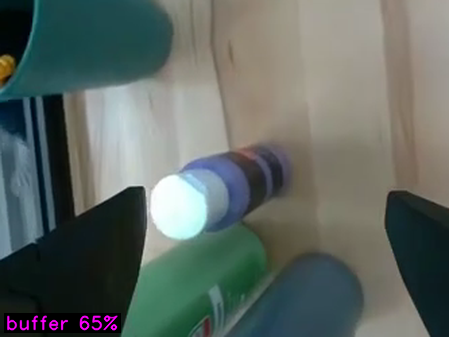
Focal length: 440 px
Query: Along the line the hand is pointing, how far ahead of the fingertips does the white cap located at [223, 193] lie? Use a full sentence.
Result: Depth-wise, along the approach, the white cap located at [223, 193] lies in front of the fingers by 6.7 cm.
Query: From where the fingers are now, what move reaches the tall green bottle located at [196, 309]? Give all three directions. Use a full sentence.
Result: Using the gripper's own axes, the move from the fingertips to the tall green bottle located at [196, 309] is 2.4 cm to the left, 8.1 cm down and 5.4 cm forward.
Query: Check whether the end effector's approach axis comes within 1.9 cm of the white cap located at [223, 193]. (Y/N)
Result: N.
